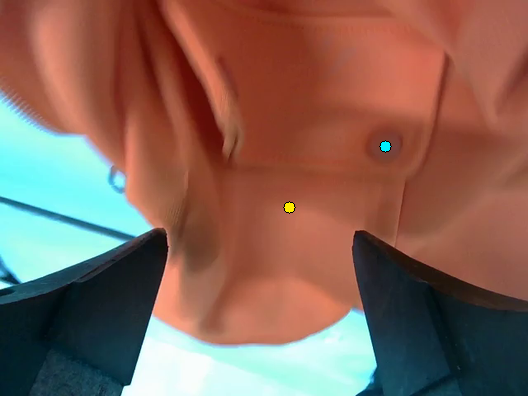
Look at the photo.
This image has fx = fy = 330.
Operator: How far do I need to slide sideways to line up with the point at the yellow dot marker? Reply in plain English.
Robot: 1.6 cm to the right, more or less.
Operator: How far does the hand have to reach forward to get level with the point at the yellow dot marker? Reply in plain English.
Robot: 4.0 cm ahead.
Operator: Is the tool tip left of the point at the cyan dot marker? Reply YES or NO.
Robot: YES
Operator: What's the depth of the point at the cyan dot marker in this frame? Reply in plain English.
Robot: It's 16.8 cm away.
